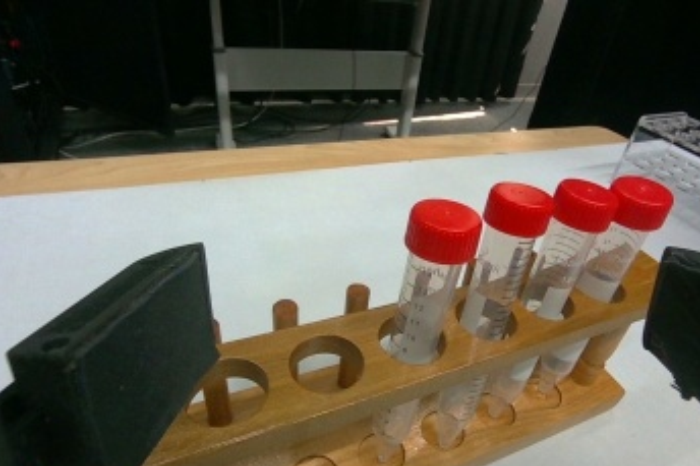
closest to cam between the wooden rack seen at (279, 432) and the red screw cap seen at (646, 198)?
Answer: the wooden rack
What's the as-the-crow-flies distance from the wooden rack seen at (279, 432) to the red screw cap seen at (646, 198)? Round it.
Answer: 0.14m
